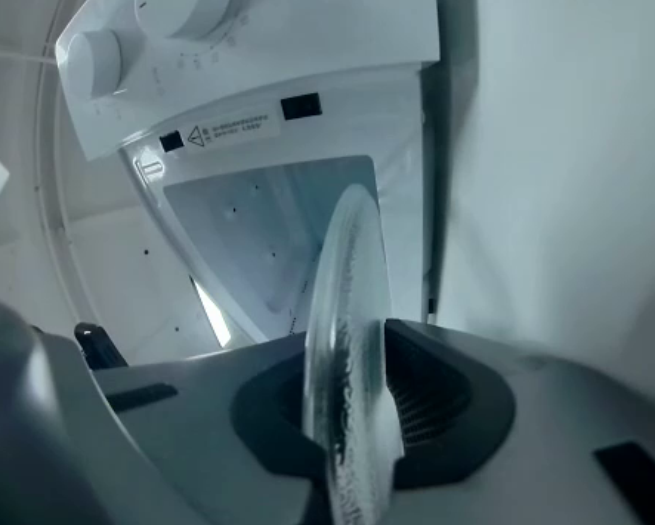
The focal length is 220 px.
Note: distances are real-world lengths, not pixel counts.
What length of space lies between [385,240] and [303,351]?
0.326ft

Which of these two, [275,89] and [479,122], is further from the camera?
[275,89]

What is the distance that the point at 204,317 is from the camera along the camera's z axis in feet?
9.295

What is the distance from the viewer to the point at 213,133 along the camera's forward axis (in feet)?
0.404

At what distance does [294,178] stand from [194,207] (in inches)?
9.69

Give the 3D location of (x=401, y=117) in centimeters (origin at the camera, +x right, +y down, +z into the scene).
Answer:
(3.6, -7.4, 9.4)

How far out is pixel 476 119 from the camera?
2.49 inches

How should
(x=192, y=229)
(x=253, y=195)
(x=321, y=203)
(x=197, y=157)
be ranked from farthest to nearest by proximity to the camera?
(x=321, y=203) → (x=253, y=195) → (x=192, y=229) → (x=197, y=157)

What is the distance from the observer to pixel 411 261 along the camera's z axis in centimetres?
16.5

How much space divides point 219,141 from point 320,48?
0.311 feet

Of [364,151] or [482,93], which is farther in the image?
[364,151]

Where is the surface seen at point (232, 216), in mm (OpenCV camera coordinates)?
(-126, -56, 289)

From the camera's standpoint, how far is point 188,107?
8.3 cm

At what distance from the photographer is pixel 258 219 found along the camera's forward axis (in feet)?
1.132

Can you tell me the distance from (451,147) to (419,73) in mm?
47

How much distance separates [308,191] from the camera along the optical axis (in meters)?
0.430

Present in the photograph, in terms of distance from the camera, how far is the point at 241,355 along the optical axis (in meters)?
0.081

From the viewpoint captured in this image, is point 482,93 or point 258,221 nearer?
point 482,93

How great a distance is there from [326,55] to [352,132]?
50 millimetres

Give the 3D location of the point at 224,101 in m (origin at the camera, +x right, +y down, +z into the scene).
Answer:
(-0.065, -0.088, 0.106)

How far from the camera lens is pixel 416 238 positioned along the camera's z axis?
0.488ft

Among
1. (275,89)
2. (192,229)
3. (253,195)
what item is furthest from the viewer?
(253,195)

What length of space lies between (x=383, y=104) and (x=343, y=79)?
0.024m
